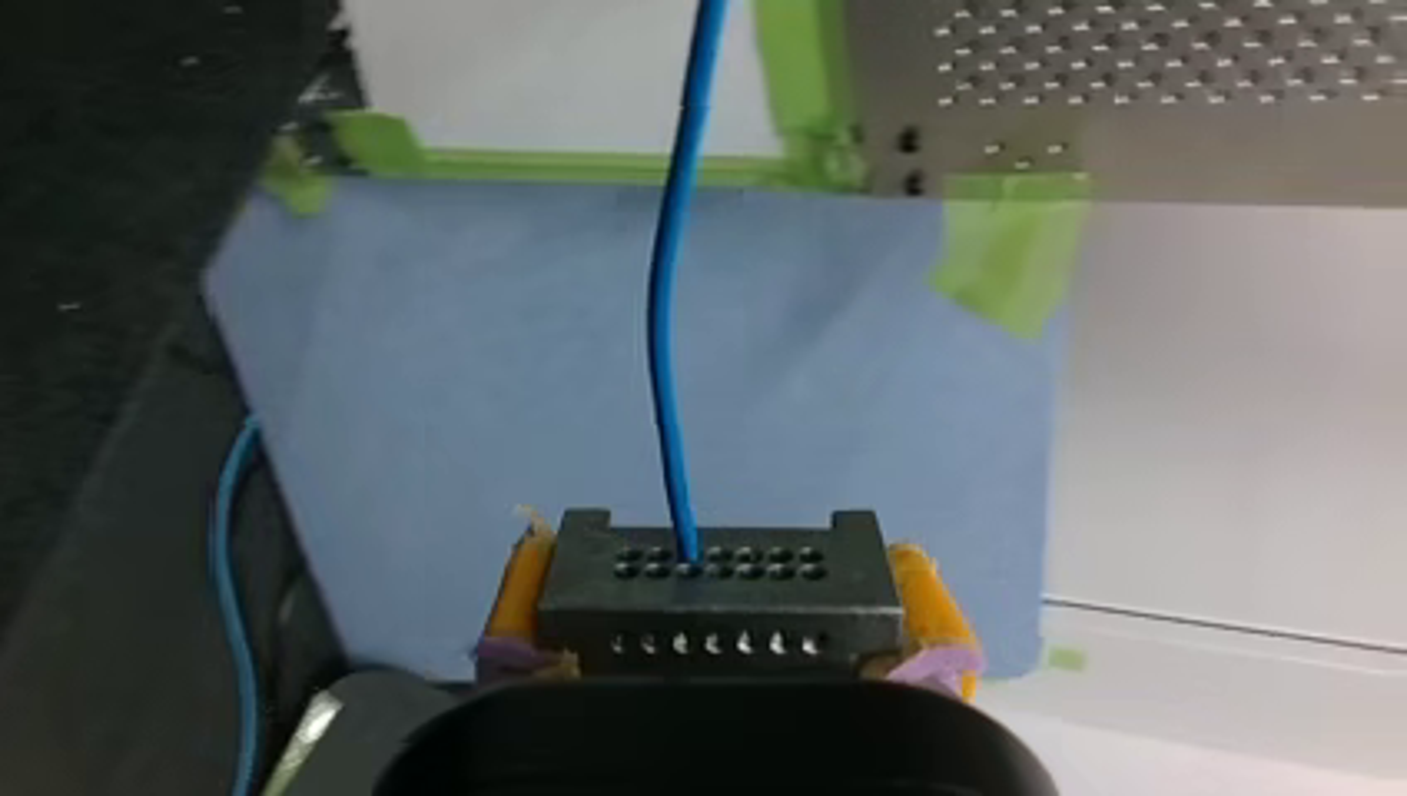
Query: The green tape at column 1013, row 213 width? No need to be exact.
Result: 7 cm.
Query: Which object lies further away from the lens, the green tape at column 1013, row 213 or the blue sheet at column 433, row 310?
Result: The blue sheet.
